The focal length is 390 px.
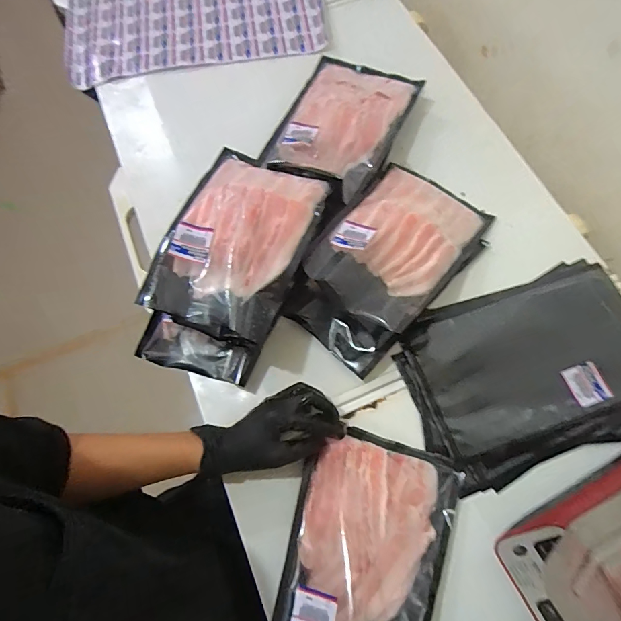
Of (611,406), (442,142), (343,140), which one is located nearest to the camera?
(611,406)

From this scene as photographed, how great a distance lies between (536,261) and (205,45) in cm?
75.1

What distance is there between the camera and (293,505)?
482 mm

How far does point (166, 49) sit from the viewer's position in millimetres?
778

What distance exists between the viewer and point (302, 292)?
530 mm

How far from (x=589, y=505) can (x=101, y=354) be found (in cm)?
170.0

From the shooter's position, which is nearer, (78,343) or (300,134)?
(300,134)

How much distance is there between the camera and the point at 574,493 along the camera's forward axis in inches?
17.70

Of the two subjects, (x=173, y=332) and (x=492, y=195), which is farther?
(x=492, y=195)

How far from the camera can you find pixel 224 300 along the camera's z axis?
501 millimetres

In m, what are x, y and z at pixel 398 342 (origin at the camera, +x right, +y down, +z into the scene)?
(0.127, 0.046, 0.561)

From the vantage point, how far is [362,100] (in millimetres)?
642

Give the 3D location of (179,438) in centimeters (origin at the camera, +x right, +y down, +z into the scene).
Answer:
(-16.2, 15.8, 47.6)

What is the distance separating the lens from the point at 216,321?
0.496 metres

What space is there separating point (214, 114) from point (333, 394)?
556 mm

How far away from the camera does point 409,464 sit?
1.647 feet

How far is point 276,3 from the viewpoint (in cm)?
82.3

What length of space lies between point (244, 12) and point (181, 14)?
13.7 centimetres

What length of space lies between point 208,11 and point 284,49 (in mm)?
202

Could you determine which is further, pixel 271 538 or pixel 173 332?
pixel 173 332

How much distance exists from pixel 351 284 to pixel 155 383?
4.784ft

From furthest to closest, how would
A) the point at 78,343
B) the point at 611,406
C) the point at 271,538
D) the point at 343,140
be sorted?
the point at 78,343 > the point at 343,140 > the point at 611,406 > the point at 271,538

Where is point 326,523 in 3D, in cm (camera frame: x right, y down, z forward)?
(2.0, 26.0, 47.1)
